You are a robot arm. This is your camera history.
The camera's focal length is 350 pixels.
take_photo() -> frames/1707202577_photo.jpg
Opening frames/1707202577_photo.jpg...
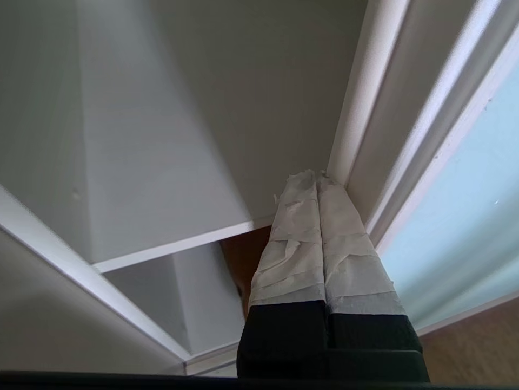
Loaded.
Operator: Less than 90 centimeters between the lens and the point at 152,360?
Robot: Yes
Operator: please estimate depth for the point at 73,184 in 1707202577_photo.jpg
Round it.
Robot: 29 centimeters
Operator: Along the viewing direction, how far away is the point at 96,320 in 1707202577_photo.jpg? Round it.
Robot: 32 centimeters
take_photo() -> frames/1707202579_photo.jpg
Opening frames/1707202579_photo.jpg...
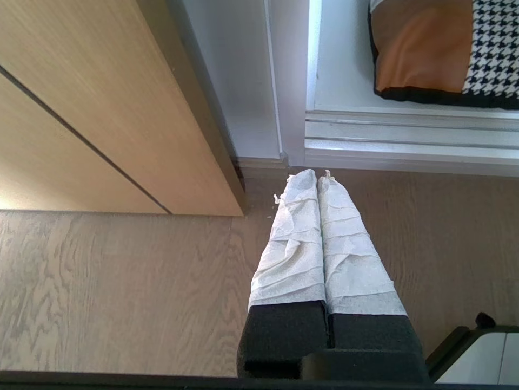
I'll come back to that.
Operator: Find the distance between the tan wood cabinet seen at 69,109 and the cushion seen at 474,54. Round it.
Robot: 67 centimeters
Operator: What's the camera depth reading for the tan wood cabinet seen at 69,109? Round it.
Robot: 39 centimeters
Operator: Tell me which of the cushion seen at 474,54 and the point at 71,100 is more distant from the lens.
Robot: The cushion seen at 474,54
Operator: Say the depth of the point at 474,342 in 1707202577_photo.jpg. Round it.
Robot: 75 centimeters
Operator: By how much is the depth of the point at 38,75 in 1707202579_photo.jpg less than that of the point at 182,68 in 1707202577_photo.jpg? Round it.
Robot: 8 centimeters
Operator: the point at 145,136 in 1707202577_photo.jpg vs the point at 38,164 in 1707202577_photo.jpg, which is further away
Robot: The point at 145,136 in 1707202577_photo.jpg
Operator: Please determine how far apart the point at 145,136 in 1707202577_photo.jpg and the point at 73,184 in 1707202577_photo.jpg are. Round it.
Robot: 9 centimeters
